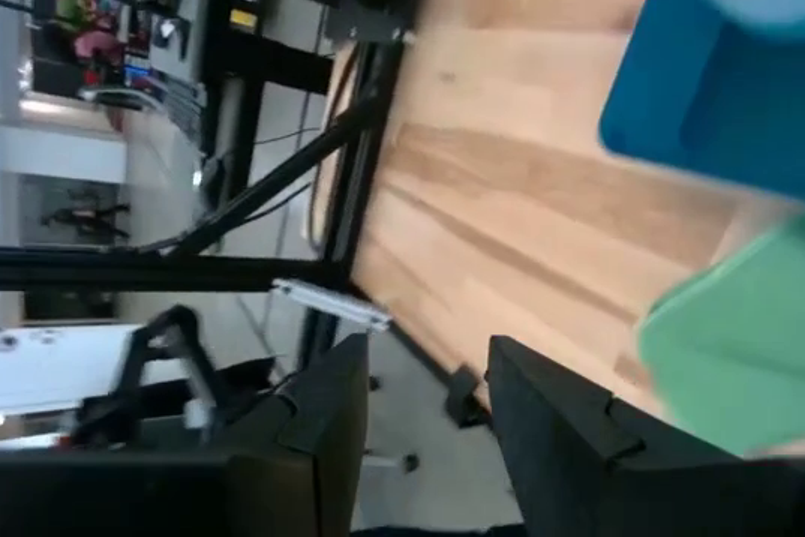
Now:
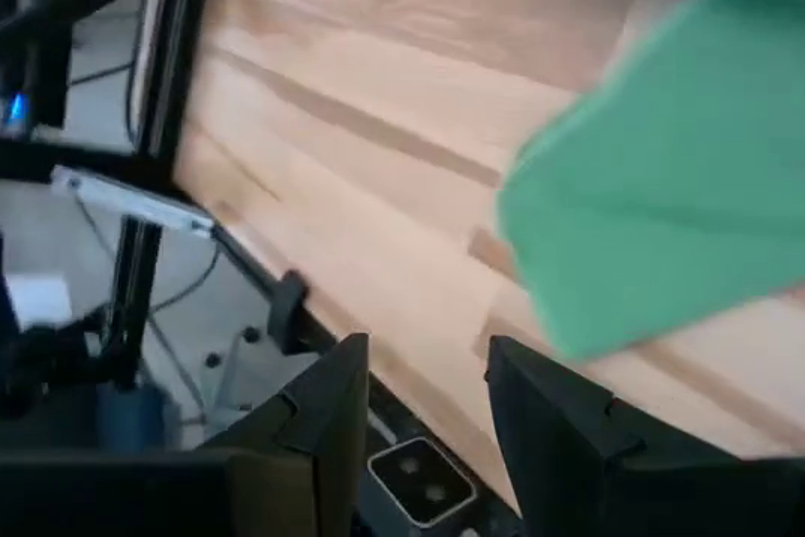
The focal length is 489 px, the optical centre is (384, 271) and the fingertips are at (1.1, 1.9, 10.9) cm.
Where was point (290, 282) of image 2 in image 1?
[463, 374]
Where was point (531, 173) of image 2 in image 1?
[662, 321]
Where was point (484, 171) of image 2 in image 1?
[625, 313]
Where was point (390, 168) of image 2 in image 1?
[547, 299]
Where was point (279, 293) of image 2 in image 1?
[455, 382]
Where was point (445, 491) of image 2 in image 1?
out of view
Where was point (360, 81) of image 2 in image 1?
[519, 231]
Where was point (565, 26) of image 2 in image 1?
[683, 221]
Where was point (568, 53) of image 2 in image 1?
[685, 240]
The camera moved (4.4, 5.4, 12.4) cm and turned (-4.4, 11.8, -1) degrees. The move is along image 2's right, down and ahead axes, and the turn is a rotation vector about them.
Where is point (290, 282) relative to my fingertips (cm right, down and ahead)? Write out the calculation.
Same point in image 1: (463, 374)
Lens distortion: small
Without the rotation = (463, 374) rotated by (4.4, -11.8, 1) degrees = (360, 335)
Parallax in x = 360 - 290 = 70 px
Pixels from centre = 360 - 384 = -24 px
Depth = (focal length · move right - pixels from centre · move ahead) / parallax = (489 · 4.4 - (-24) · 12.4) / 70 = (2151.6 - (-297.6)) / 70 = 2449.2 / 70 = 35.0 cm
Right of the camera = (x - centre x) · depth / focal length = (290 - 384) · 35.0 / 489 = -6.7 cm
Down from the camera = (y - centre y) · depth / focal length = (282 - 271) · 35.0 / 489 = 0.8 cm
From the fingertips = (right, down, depth) - fingertips = (-6.7, 0.8, 35.0) - (1.1, 1.9, 10.9) = (-7.8, -1.1, 24.1) cm
Between the fingers? no
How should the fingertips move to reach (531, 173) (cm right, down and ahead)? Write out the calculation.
Same point in image 1: (662, 321)
Lens distortion: small
Without the rotation = (662, 321) rotated by (4.4, -11.8, 1) degrees = (540, 284)
Parallax in y = 284 - 173 = 111 px
Pixels from centre = 284 - 271 = 13 px
Depth = (focal length · move down - pixels from centre · move ahead) / parallax = (489 · 5.4 - 13 · 12.4) / 111 = (2640.6 - 161.2) / 111 = 2479.4 / 111 = 22.3 cm
Right of the camera = (x - centre x) · depth / focal length = (531 - 384) · 22.3 / 489 = 6.7 cm
Down from the camera = (y - centre y) · depth / focal length = (173 - 271) · 22.3 / 489 = -4.5 cm
From the fingertips = (right, down, depth) - fingertips = (6.7, -4.5, 22.3) - (1.1, 1.9, 10.9) = (5.6, -6.4, 11.4) cm
Between the fingers? no
